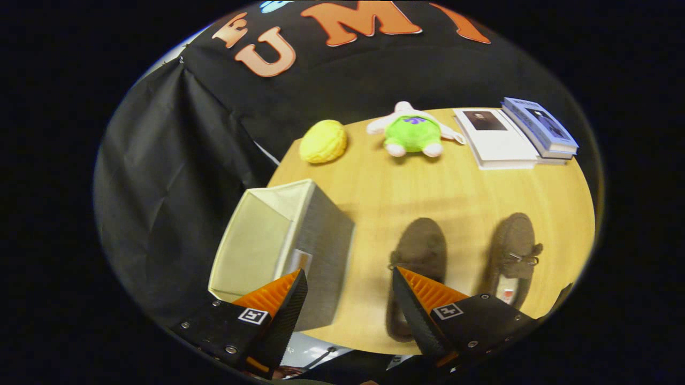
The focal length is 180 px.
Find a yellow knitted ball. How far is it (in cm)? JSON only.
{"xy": [323, 141], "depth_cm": 47.8}
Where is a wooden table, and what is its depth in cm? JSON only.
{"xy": [454, 192], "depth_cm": 31.6}
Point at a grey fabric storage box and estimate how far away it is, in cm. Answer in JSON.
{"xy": [320, 252], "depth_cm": 25.3}
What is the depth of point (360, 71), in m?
0.474
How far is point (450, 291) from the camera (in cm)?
8.6
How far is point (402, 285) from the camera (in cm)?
10.9
